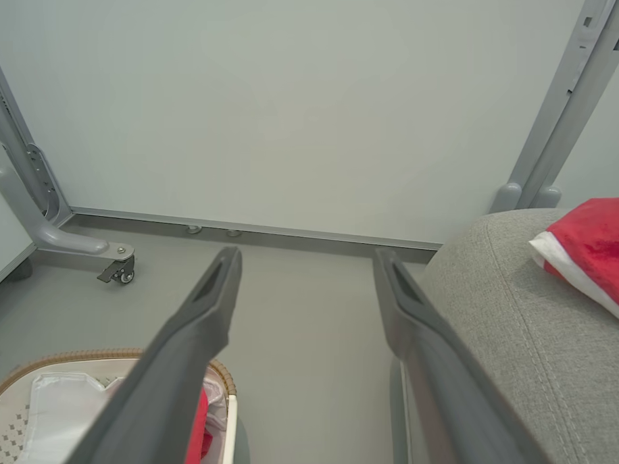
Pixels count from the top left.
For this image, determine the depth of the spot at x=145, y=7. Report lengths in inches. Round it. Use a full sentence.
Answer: The spot at x=145, y=7 sits 19 in from the camera.
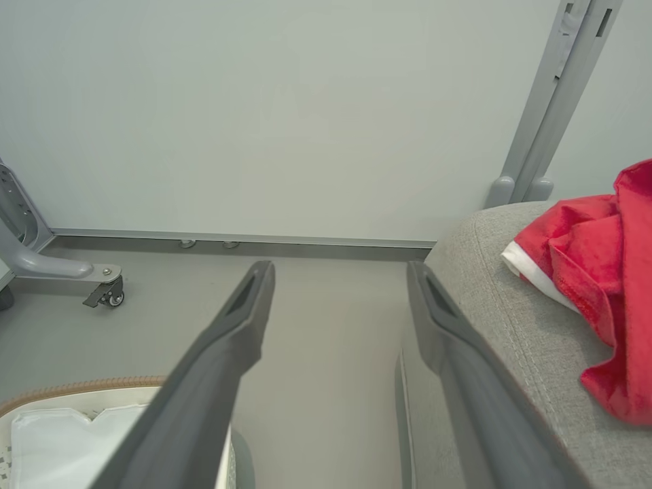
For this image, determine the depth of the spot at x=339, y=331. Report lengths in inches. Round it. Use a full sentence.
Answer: The spot at x=339, y=331 sits 24 in from the camera.
